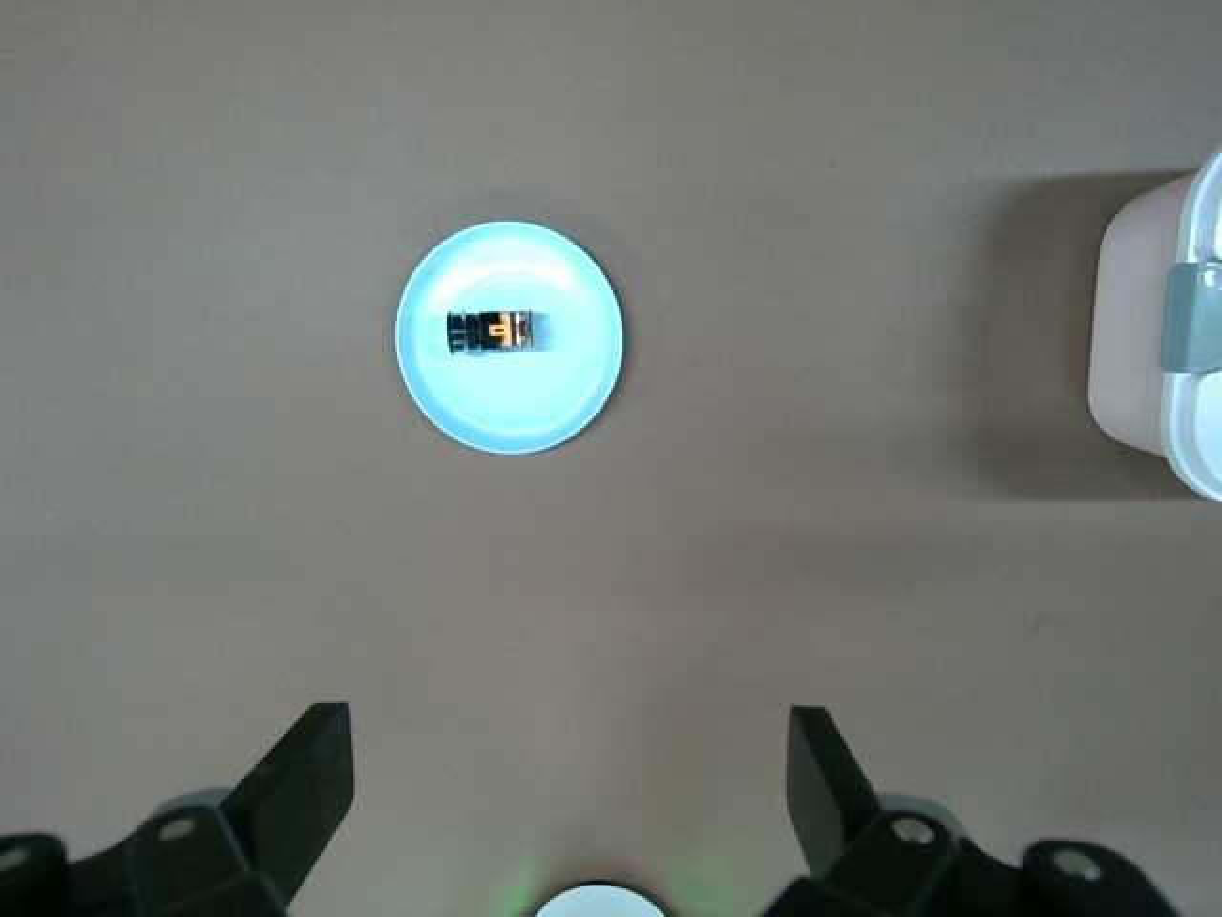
**Would you mind estimating how wide the light blue plate seen at (x=510, y=402) is? Report lengths in cm.**
Approximately 18 cm.

**The light blue plate seen at (x=510, y=402) — depth? Report lengths in cm.**
Approximately 62 cm.

